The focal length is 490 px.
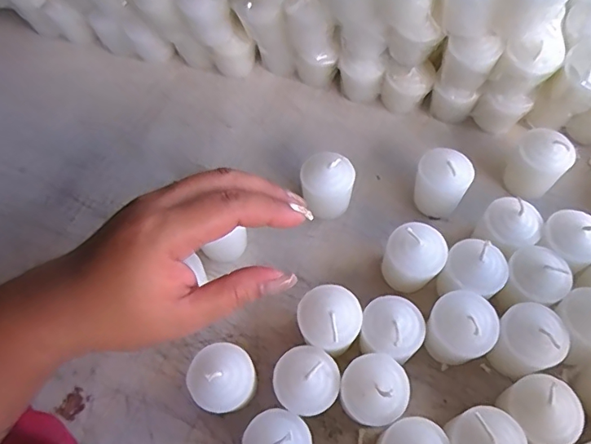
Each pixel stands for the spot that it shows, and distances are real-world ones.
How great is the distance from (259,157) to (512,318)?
217 mm

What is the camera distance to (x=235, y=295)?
240mm

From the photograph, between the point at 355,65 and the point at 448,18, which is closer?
the point at 448,18

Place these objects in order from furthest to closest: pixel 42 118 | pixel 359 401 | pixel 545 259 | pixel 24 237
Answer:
pixel 42 118, pixel 24 237, pixel 545 259, pixel 359 401

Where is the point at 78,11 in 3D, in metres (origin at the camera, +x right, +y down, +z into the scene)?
(-0.192, -0.186, 0.430)

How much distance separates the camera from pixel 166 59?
443 millimetres

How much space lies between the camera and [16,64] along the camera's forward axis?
1.480 feet

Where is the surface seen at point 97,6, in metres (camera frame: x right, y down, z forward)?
(-0.169, -0.184, 0.414)

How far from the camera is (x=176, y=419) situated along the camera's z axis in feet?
0.999

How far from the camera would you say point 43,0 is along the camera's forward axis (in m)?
0.422

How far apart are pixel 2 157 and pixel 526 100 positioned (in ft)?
1.370

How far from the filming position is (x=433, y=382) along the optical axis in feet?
1.018

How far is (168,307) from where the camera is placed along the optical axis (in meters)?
0.226

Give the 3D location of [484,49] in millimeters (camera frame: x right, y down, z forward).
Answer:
(130, -118, 332)

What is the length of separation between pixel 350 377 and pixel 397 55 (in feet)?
0.798

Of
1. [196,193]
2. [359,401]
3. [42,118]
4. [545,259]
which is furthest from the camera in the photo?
[42,118]

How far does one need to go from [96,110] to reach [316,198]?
0.219 metres

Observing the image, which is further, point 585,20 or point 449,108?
point 449,108

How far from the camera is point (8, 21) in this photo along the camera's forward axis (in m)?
0.468

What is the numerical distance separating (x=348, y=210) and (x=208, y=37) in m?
0.179

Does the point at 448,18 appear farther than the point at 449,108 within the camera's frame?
No

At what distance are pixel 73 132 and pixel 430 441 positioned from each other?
14.09 inches

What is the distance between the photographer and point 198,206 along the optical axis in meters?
0.229
